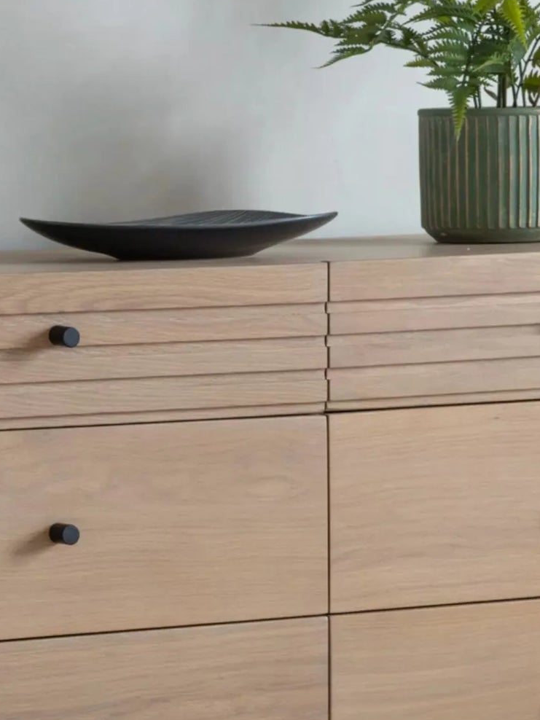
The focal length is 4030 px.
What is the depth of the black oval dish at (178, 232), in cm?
436.3
